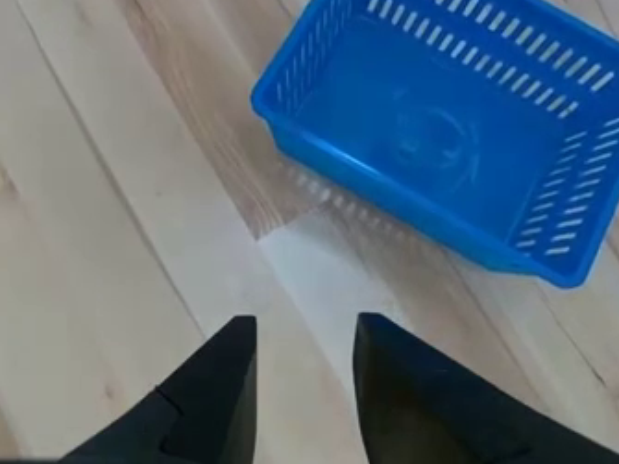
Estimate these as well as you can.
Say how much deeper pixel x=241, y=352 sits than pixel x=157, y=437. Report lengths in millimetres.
25
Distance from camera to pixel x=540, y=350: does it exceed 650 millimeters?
no
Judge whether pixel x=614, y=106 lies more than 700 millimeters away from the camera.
no
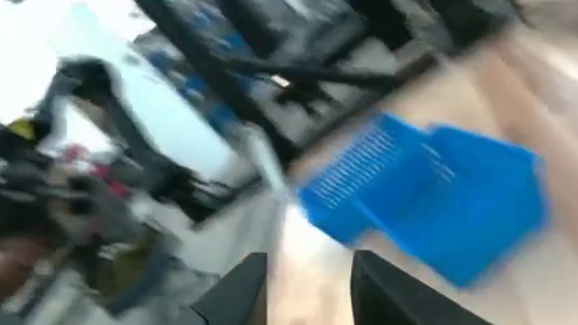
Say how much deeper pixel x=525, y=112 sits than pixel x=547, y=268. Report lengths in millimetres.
192
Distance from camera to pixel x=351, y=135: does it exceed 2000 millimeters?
no
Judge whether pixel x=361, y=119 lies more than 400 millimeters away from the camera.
yes
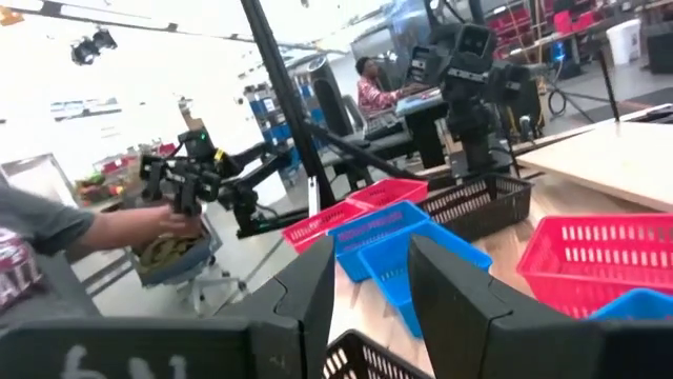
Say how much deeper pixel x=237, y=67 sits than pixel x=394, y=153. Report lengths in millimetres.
3080
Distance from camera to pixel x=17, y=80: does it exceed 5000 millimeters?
no
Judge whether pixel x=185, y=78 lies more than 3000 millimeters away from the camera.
yes
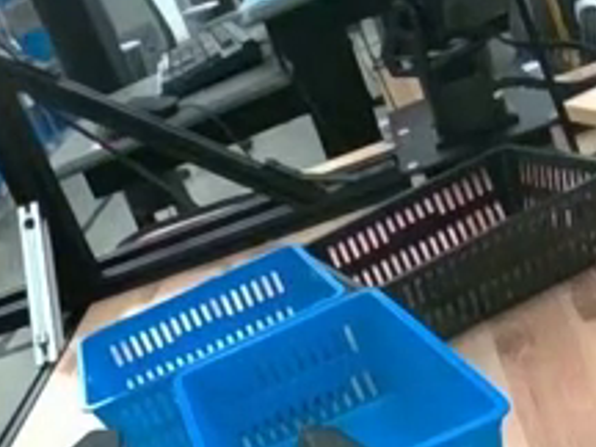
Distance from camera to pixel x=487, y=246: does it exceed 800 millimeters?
no
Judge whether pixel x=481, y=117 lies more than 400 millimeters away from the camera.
yes
